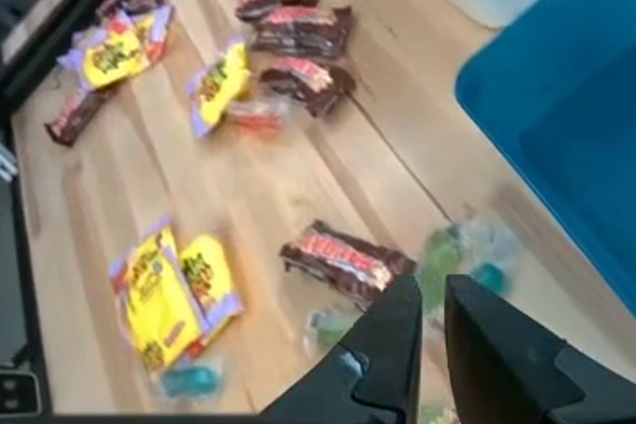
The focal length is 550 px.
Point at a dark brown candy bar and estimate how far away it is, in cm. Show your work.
Position in the image: (350, 263)
Edges: (333, 286), (358, 238)
Span in the image = √((358 − 333)² + (286 − 238)²) = 54 px
Real span ≈ 3.3 cm
Depth = focal length × real span ÷ span in the image = 550 × 3.3 ÷ 54 = 33.6 cm
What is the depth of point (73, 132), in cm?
59.6
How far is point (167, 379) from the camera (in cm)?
38.3
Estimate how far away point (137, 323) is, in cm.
41.7
